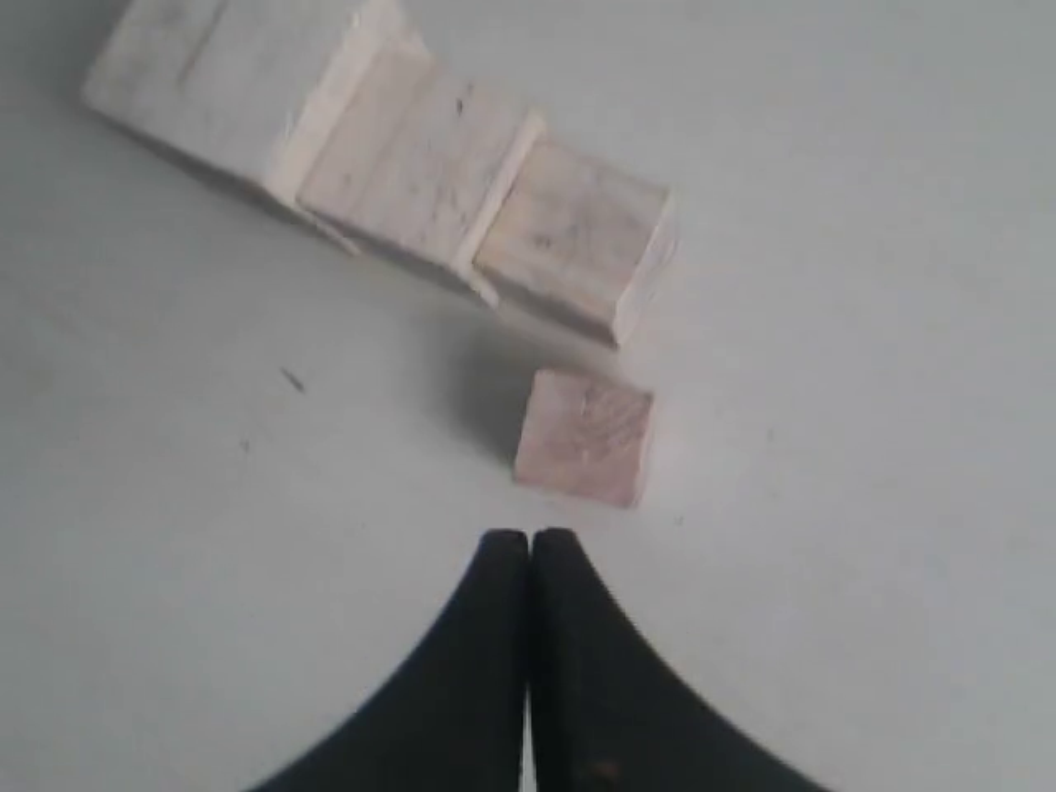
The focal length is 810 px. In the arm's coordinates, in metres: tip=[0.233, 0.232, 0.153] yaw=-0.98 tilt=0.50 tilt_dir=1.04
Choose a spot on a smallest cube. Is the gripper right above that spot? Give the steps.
Smallest cube: pixel (584, 436)
Spot straight below the gripper: (618, 515)
Offset right in the image ≈ -0.011 m
Offset up in the image ≈ 0.023 m
Image right, in the arm's axes = (cos(yaw), sin(yaw)) = (cos(-0.98), sin(-0.98)) = (0.557, -0.830)
Image up, in the arm's axes = (-sin(yaw), cos(yaw)) = (0.830, 0.557)
Move = offset right × image right + offset up × image up = -0.011 × (0.557, -0.830) + 0.023 × (0.830, 0.557) = (0.013, 0.022) m
New position = tip + move = (0.233, 0.232) + (0.013, 0.022) = (0.246, 0.254) m
Distance to move = √(0.013² + 0.022²) = 0.026 m
Lined up (within 0.02 m)? 0.026 ≥ 0.02, so no
